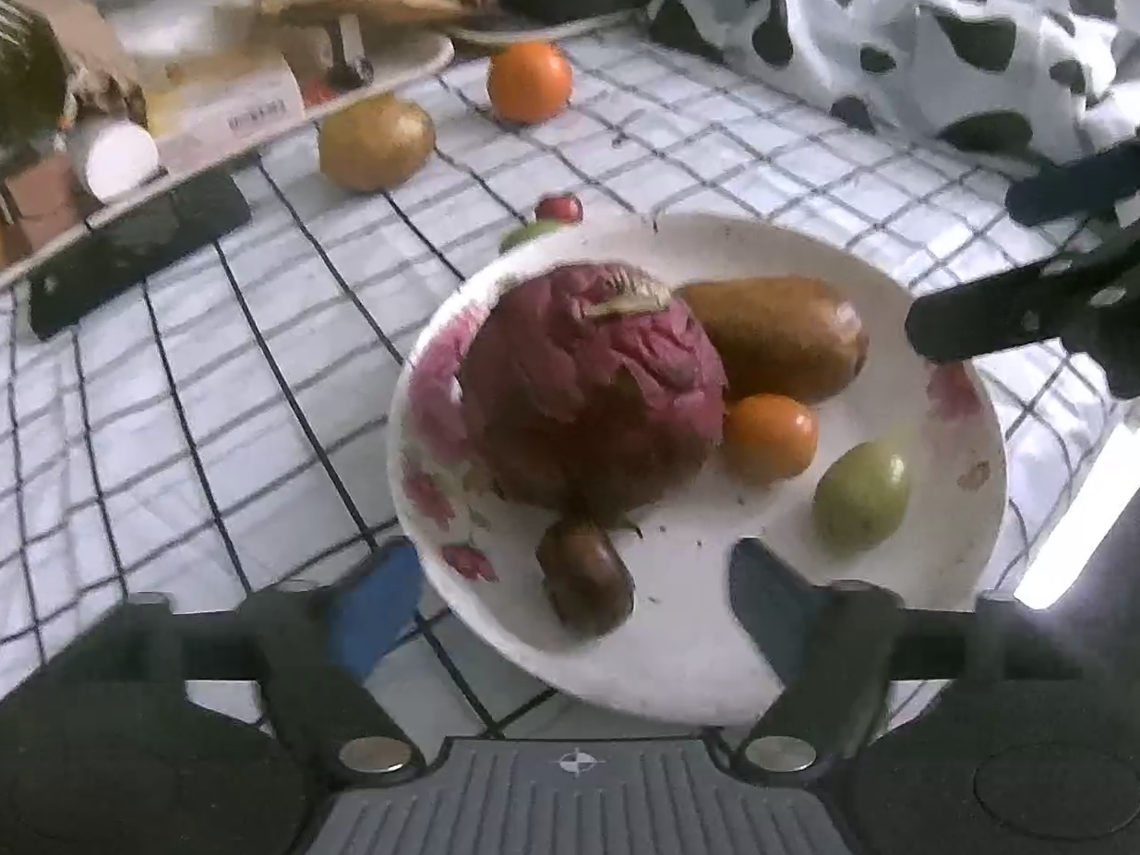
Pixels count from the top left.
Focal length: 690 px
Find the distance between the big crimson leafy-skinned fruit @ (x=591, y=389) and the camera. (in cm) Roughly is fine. Roughly 17 cm.
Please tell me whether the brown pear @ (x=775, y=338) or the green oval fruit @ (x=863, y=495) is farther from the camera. The brown pear.
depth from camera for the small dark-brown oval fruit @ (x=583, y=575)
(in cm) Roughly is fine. Roughly 17 cm.
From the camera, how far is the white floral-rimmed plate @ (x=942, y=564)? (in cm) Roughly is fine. Roughly 18 cm.
